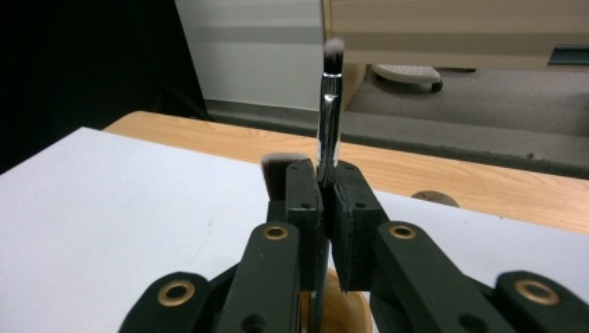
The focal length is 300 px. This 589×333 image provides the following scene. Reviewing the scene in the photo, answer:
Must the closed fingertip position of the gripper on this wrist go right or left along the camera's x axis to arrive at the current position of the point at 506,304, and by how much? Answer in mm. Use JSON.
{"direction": "right", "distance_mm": 29}

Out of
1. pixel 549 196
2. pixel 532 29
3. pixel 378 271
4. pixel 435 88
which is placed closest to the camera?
pixel 378 271

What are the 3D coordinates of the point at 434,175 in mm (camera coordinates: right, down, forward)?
(157, 10, 336)

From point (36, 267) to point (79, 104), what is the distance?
103.8 centimetres

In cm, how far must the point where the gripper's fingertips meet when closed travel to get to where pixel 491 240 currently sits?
20.8

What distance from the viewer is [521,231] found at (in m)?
0.248

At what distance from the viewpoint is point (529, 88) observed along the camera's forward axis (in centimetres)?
159.6

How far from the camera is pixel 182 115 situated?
150.3 cm

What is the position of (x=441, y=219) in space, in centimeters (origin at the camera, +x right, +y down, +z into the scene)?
(13.0, 4.7, 26.6)

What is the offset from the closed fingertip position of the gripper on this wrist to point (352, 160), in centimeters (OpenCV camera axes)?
(6.3, -1.4, 26.1)

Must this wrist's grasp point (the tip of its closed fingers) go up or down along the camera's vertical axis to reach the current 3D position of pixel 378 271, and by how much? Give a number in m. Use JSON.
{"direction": "down", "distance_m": 0.019}

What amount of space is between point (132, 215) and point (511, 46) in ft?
4.292

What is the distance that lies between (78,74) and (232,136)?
3.214 ft

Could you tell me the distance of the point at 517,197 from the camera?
0.976ft

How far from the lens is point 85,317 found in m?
0.238

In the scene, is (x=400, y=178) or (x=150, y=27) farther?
(x=150, y=27)

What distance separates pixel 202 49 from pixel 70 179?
130.4 centimetres

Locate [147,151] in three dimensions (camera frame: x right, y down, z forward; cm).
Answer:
(-20.3, -2.0, 42.0)

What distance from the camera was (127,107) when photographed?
1.267 metres

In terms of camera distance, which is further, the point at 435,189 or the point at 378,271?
the point at 435,189

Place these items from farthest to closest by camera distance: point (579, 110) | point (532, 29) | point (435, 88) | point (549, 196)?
point (435, 88)
point (579, 110)
point (532, 29)
point (549, 196)

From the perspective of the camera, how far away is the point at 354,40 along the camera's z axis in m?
1.274

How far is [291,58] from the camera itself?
54.68 inches

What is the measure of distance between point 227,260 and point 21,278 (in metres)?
0.195

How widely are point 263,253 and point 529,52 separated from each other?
137.1 cm

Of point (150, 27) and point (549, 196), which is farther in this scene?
point (150, 27)

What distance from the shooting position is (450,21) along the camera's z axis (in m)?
1.101
